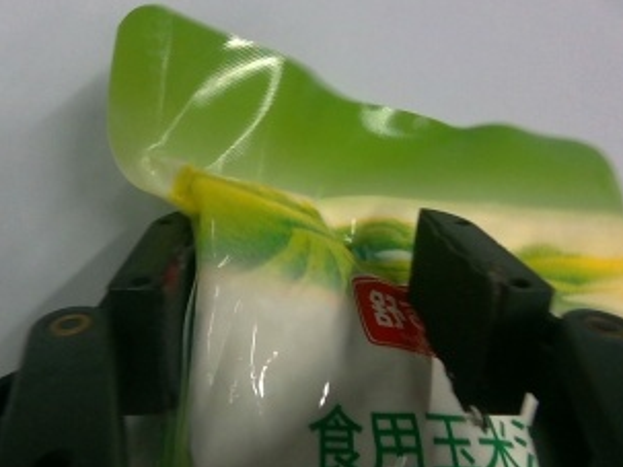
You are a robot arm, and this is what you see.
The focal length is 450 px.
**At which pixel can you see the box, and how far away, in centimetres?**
I can't tell, because I don't see any box.

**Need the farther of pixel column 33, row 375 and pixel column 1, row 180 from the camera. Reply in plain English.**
I'd go with pixel column 1, row 180.

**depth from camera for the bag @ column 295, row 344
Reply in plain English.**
I'd estimate 7.1cm.

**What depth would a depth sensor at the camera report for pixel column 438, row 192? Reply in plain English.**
10.9cm from the camera.

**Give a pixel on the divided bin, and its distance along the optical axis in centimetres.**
I don't see any divided bin in this image.

